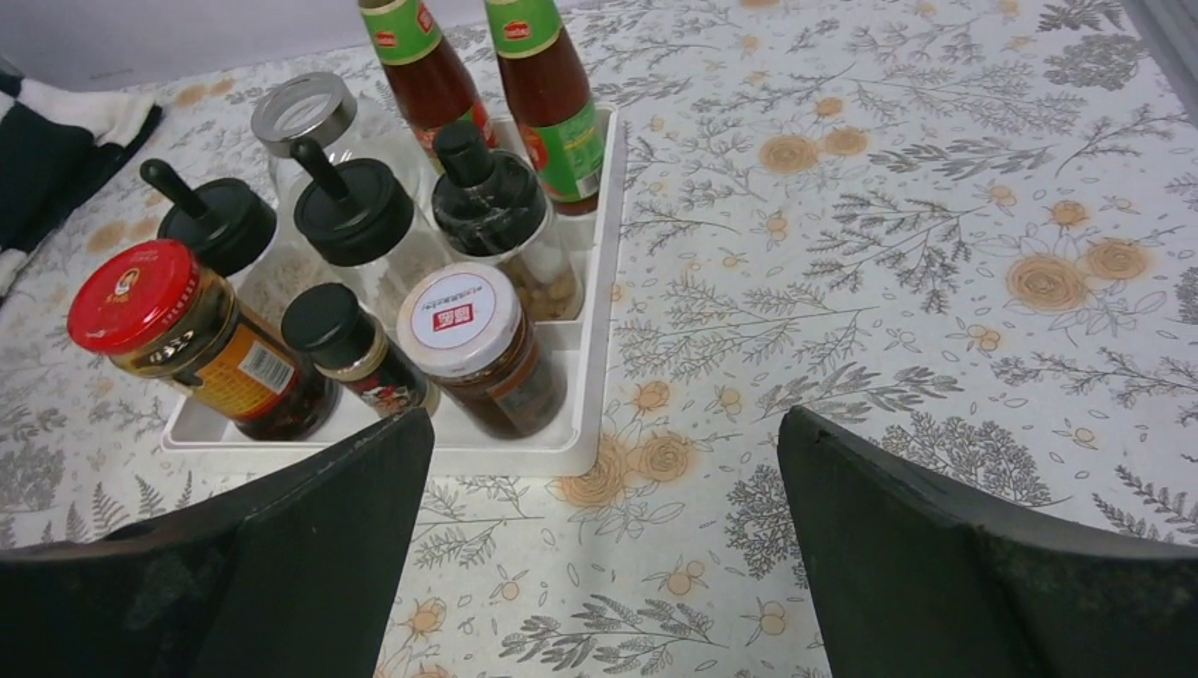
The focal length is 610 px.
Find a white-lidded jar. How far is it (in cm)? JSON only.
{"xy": [468, 339], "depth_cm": 28.5}
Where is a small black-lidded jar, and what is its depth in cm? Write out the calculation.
Location: (331, 331)
Endpoints: (338, 381), (385, 334)
Size in pixels = sqrt((385 - 338)^2 + (381 - 334)^2) = 66 px
Actual size ≈ 3.4 cm
Distance = focal length * actual size / size in pixels = 610 * 3.4 / 66 = 31.4 cm
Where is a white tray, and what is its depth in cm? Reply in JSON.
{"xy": [201, 437], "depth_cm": 39.4}
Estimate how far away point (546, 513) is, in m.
0.34
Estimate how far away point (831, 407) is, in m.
0.34
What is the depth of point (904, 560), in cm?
8.7
